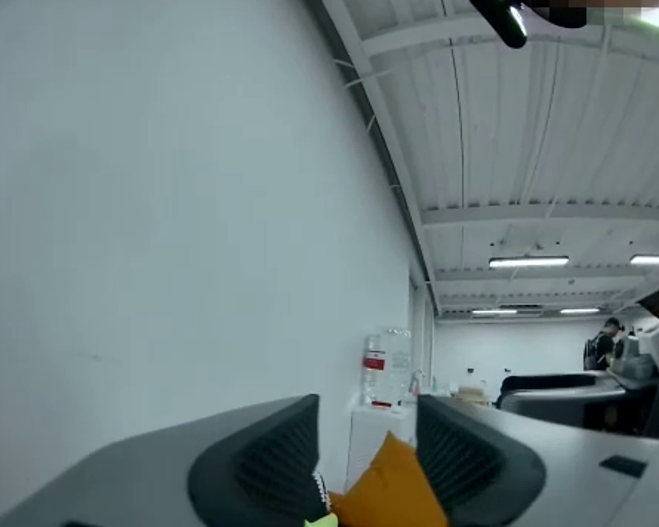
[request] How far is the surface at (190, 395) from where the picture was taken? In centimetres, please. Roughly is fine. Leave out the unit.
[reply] 41
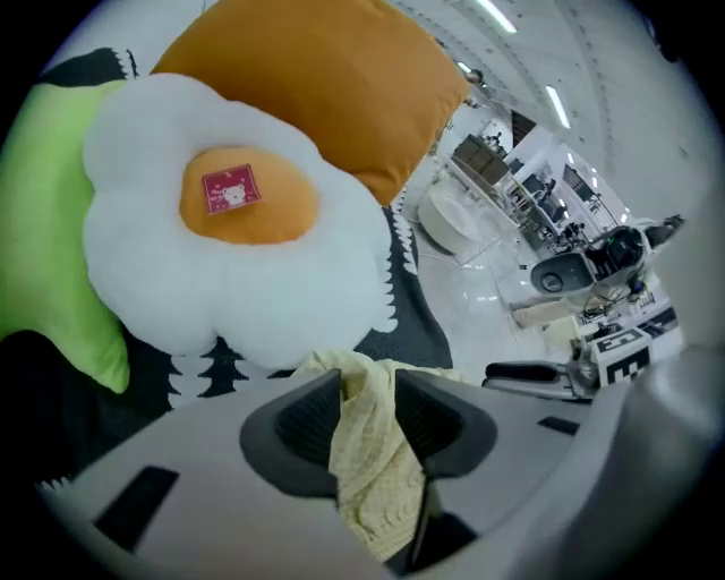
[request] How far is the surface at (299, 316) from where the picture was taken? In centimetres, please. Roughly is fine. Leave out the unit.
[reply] 12
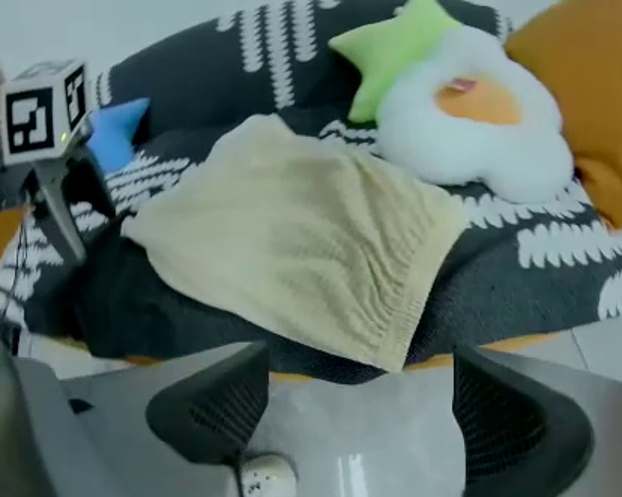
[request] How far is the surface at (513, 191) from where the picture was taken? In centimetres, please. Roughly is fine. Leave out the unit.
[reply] 17
